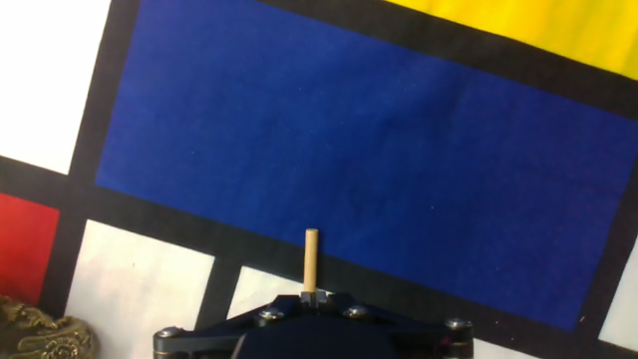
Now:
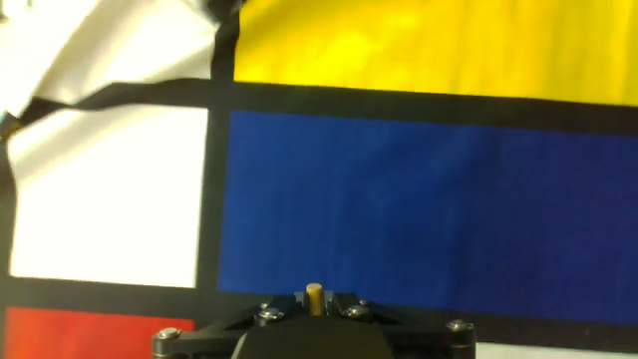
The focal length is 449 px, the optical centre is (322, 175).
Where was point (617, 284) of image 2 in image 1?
[548, 277]
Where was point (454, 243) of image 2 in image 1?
[380, 192]
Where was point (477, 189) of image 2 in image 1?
[422, 136]
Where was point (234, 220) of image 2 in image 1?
[130, 108]
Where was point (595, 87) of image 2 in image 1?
[595, 45]
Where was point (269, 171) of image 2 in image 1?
[183, 56]
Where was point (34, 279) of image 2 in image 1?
out of view
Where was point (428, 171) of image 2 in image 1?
[372, 101]
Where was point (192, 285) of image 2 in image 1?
[66, 172]
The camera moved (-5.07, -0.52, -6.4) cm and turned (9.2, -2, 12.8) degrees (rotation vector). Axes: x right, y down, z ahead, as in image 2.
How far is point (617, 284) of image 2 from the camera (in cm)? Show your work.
In image 1: (548, 277)
Lens distortion: small
Without the rotation = (548, 277) rotated by (-9.2, 2, -12.8) degrees = (605, 299)
Disparity in y = 299 - 284 = 15 px
Pixels from centre = 299 - 175 = 124 px
Depth = (focal length * move down - pixels from centre * move ahead) / disparity = (449 * (-0.52) - 124 * (-6.4)) / 15 = (-233.48 - (-793.6)) / 15 = 560.12 / 15 = 37.3 cm
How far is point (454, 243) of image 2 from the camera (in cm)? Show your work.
In image 1: (380, 192)
Lens distortion: small
Without the rotation = (380, 192) rotated by (-9.2, 2, -12.8) degrees = (408, 249)
Disparity in x = 408 - 454 = -46 px
Pixels from centre = 408 - 322 = 86 px
Depth = (focal length * move right - pixels from centre * move ahead) / disparity = (449 * (-5.07) - 86 * (-6.4)) / (-46) = (-2276.43 - (-550.4)) / (-46) = -1726.03 / (-46) = 37.5 cm
